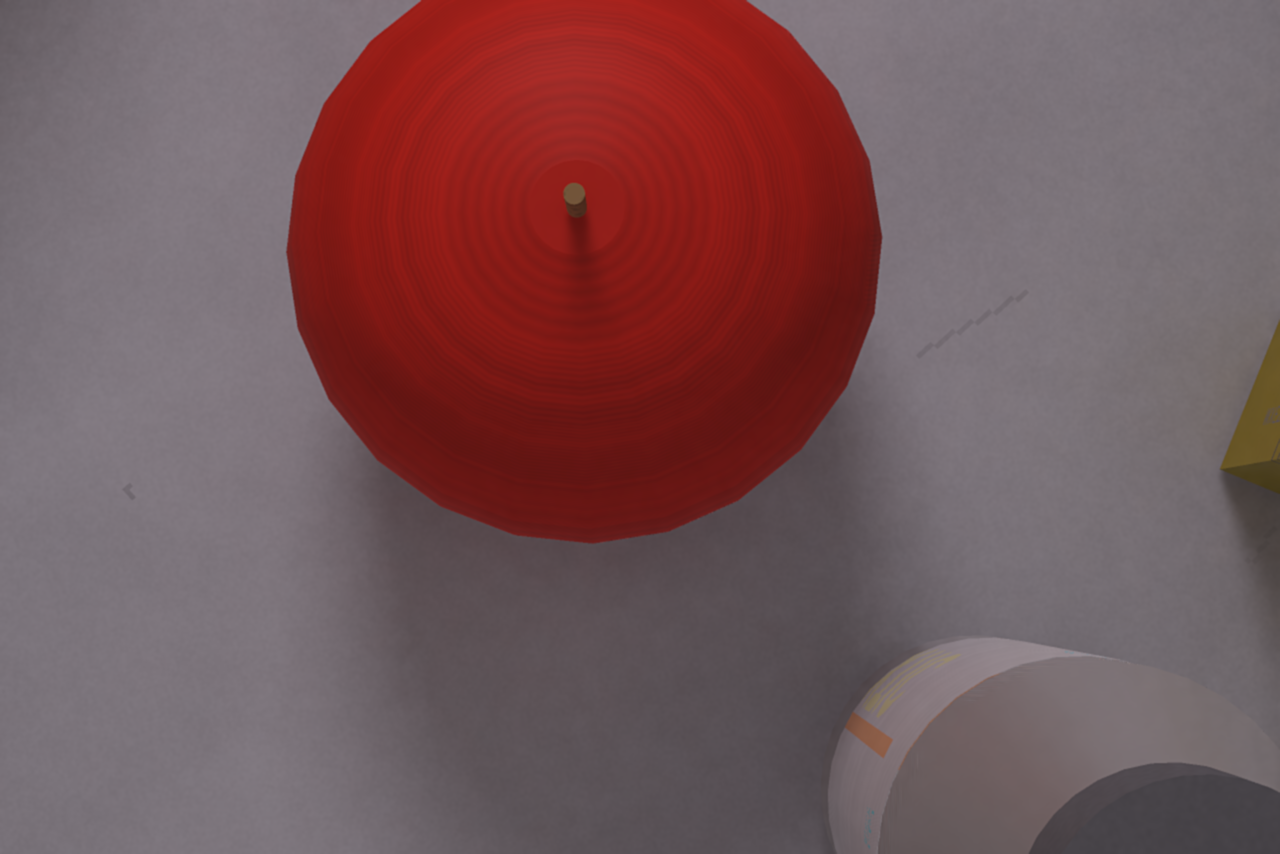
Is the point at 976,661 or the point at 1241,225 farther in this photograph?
the point at 1241,225

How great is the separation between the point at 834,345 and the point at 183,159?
0.12 meters

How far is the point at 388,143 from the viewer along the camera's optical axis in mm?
287

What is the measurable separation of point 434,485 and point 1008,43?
0.391 ft

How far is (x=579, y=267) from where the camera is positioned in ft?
0.92

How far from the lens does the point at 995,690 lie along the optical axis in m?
0.25

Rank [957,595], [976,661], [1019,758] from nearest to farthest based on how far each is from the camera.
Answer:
[1019,758] < [976,661] < [957,595]

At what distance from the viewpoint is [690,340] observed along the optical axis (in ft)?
0.93

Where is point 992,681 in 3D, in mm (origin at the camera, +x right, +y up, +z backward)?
(39, -28, -259)

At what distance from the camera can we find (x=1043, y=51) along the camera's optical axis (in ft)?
1.17

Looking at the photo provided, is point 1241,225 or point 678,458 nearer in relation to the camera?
point 678,458

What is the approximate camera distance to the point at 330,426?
352 millimetres

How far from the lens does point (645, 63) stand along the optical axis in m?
0.28

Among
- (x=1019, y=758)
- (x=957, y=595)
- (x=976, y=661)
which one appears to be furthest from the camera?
(x=957, y=595)

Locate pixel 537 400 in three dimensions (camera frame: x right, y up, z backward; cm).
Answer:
(-1.3, 0.3, -28.4)

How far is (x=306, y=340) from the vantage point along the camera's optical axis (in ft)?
1.01

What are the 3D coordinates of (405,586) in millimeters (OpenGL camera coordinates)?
(-35, -24, -351)

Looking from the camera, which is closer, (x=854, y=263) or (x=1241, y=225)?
(x=854, y=263)

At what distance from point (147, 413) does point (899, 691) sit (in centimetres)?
12.4

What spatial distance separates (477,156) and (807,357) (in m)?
0.05

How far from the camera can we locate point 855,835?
0.29 meters

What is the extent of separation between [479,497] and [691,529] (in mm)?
60

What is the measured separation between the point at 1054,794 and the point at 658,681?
0.427 ft
